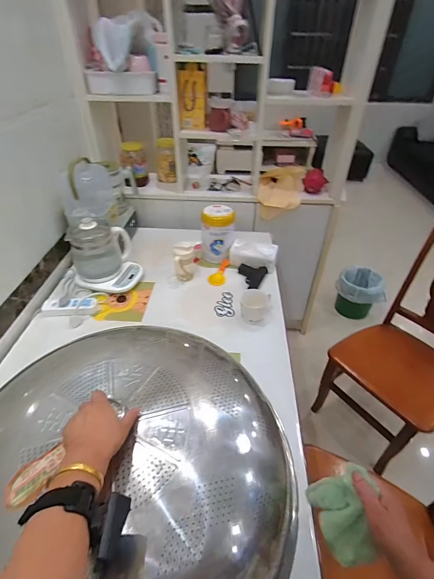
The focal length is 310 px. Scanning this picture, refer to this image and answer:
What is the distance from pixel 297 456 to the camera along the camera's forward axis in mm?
668

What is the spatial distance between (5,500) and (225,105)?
57.90 inches

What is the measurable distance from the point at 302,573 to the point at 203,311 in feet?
2.182

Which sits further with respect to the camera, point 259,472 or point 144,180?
point 144,180

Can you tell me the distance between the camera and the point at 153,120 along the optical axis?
2466mm

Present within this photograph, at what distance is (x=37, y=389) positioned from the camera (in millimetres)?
589

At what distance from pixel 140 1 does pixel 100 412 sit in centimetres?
270.1

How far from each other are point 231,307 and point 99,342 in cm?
45.1

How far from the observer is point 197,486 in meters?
0.469

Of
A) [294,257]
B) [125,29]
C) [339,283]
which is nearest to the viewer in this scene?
[125,29]

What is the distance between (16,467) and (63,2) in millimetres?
1386

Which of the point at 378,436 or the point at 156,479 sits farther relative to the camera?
the point at 378,436

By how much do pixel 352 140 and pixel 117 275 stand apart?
1097 mm

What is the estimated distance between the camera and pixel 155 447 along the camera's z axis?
506 mm

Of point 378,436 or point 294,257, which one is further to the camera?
point 294,257

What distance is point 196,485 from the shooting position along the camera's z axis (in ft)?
1.542

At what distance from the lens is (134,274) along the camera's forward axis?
1.093m

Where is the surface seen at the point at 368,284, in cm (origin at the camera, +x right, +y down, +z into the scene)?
(105.2, -3.6, 215.2)

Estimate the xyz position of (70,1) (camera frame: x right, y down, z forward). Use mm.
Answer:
(-512, -1011, 1083)

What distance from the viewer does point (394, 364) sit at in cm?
125.3

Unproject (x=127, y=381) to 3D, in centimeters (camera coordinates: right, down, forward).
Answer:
(-17.5, 17.9, 60.2)

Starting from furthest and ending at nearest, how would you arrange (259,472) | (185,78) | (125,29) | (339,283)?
(339,283) → (185,78) → (125,29) → (259,472)

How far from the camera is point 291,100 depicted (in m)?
1.350
